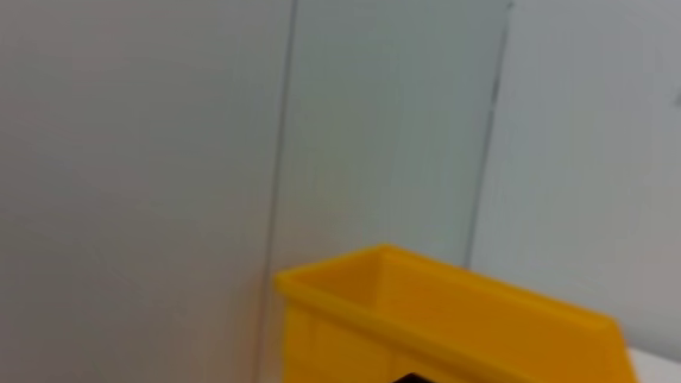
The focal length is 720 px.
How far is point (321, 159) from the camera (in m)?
0.56
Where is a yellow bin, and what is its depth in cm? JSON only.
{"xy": [443, 352], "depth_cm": 41.1}
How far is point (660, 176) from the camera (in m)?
0.76
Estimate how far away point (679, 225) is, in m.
0.75
